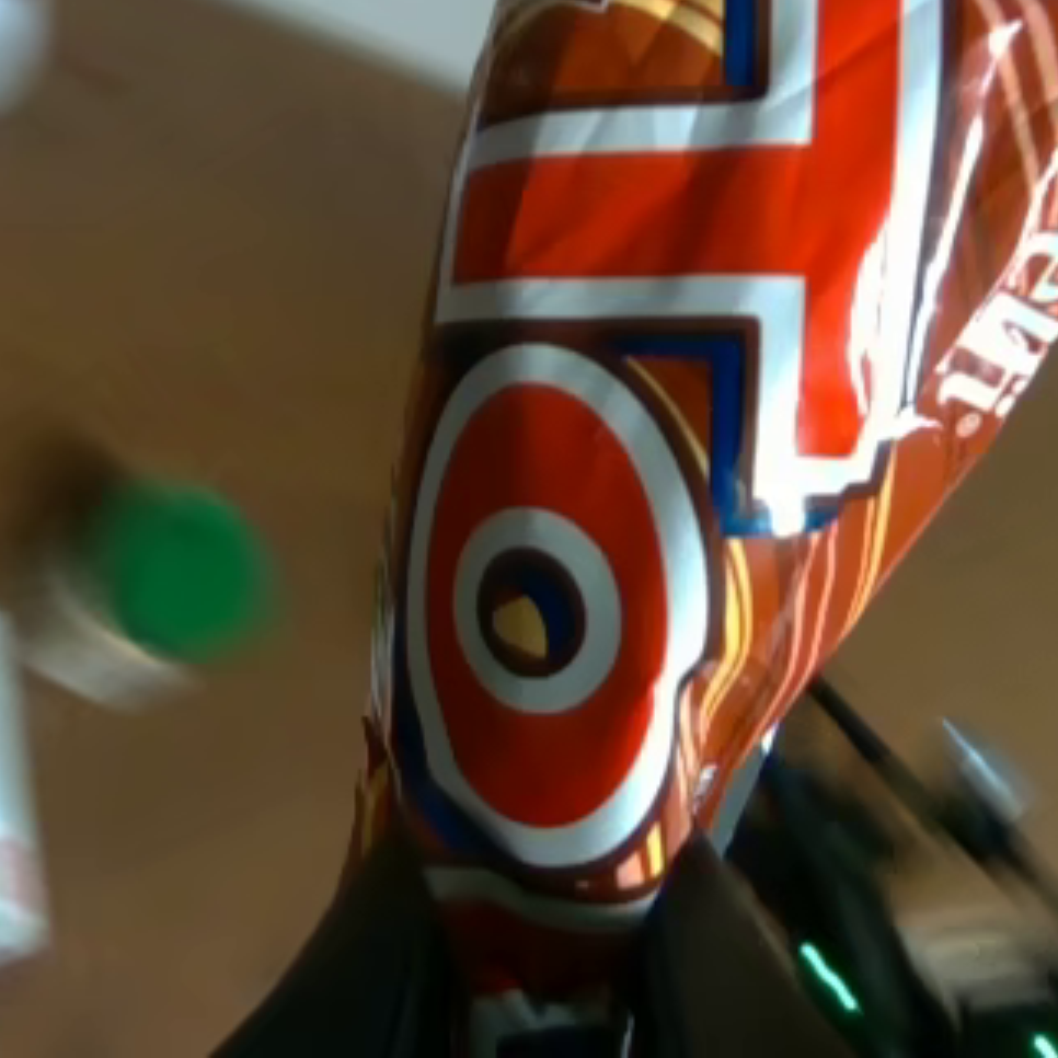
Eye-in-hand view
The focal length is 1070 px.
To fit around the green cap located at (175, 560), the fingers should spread 7.6 centimeters.
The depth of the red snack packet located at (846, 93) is 7.7 centimeters.
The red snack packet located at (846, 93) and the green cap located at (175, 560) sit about 37.7 centimeters from each other.
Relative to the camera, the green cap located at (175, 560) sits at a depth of 41.2 centimeters.
